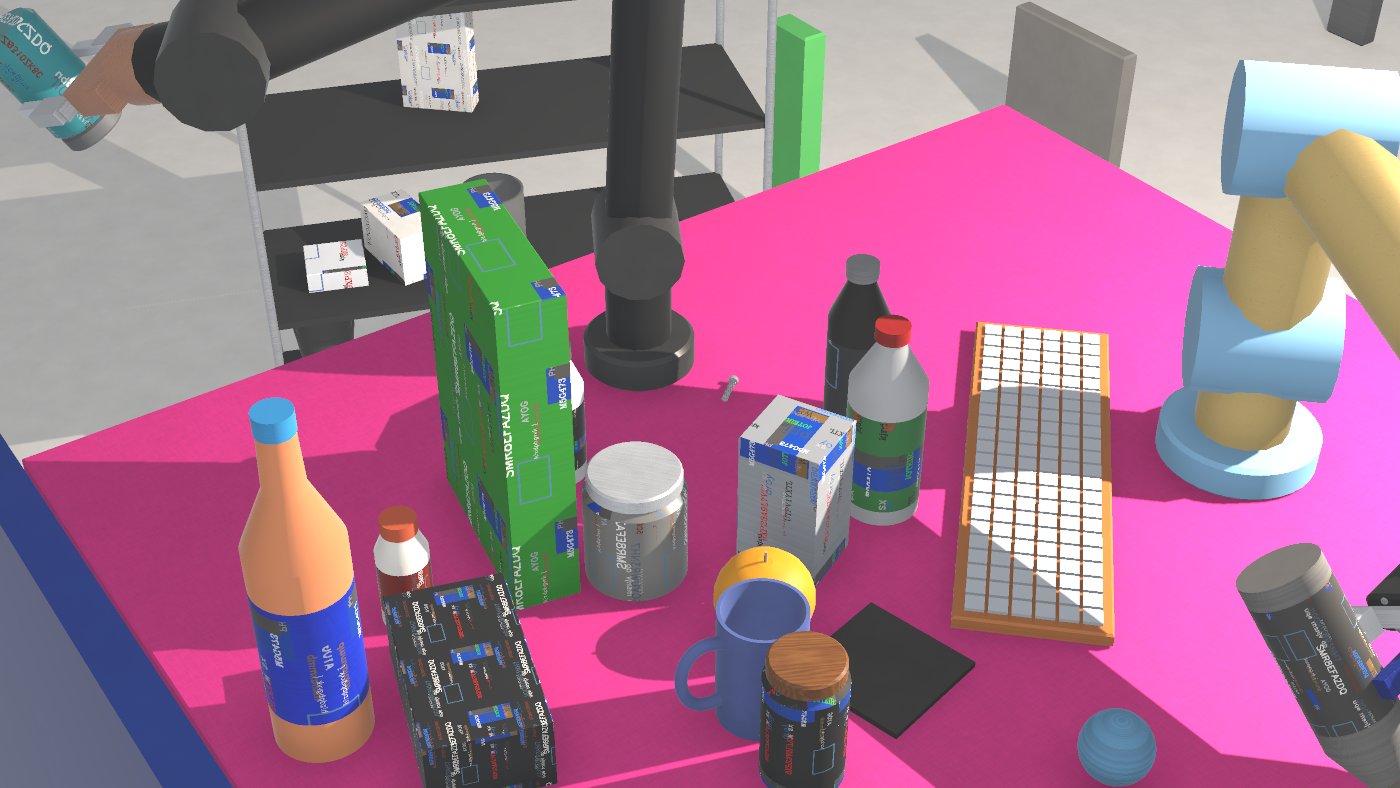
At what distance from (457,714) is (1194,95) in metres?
2.84

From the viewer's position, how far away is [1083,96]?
11.119 feet

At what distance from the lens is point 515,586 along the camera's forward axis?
1.49 metres

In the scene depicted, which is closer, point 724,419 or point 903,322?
point 903,322

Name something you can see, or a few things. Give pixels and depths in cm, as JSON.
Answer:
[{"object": "jar", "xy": [45, 73], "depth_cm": 153.1}, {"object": "box", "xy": [503, 389], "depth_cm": 137.3}]

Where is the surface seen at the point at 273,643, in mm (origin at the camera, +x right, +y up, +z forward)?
(-303, -177, 1304)

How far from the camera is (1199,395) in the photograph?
5.405ft

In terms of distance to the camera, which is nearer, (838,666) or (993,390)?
(838,666)

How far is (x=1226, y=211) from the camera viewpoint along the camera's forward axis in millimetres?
3389

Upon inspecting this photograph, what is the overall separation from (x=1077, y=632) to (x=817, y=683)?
295mm

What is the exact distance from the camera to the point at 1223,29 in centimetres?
401.6

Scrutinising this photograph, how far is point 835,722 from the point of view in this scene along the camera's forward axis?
1298 mm

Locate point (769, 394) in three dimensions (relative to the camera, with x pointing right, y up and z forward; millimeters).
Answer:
(66, 0, 1749)

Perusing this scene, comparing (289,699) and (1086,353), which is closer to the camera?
(289,699)

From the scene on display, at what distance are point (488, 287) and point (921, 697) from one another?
18.06 inches

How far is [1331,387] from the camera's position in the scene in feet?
5.12

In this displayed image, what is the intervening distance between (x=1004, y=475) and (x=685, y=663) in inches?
16.23

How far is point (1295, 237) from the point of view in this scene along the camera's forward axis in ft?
4.88
